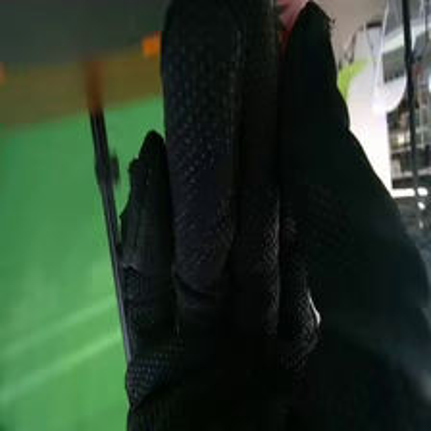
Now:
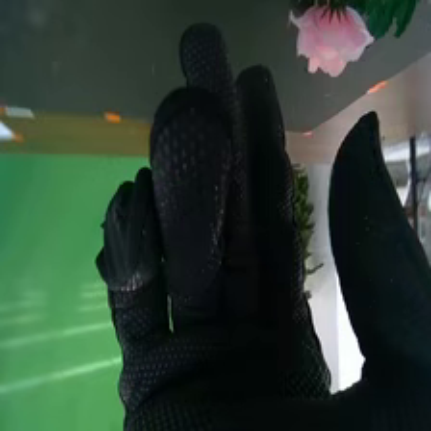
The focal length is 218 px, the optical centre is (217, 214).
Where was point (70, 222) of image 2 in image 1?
[49, 211]
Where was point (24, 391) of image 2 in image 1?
[28, 387]
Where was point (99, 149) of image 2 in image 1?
[12, 120]
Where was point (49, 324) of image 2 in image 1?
[43, 318]
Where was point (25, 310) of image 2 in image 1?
[17, 312]
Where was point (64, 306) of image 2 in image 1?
[56, 297]
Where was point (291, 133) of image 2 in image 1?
hidden
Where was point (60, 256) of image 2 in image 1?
[45, 249]
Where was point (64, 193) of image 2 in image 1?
[39, 183]
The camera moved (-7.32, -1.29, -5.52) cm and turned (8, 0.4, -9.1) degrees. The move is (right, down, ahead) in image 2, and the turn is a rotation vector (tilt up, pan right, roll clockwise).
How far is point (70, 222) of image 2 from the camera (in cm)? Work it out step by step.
In image 1: (49, 211)
Lens distortion: small
Without the rotation = (49, 211) rotated by (-8, -0.4, 9.1) degrees = (47, 215)
Disparity in x = 47 − 70 = -23 px
Pixels from centre = 47 − 217 = -170 px
Depth = (focal length × move right − pixels from centre × move ahead) / disparity = (218 × (-7.32) − (-170) × (-5.52)) / (-23) = (-1595.76 − 938.4) / (-23) = -2534.16 / (-23) = 110.2 cm
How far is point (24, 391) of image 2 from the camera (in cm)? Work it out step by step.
In image 1: (28, 387)
Lens distortion: small, but non-square pixels can throw off triangulation
Depth by eye ≈ 102.4 cm
